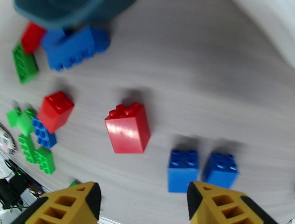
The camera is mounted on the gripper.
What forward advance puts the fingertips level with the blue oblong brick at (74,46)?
3.0 inches.

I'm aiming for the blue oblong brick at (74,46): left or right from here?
Left.

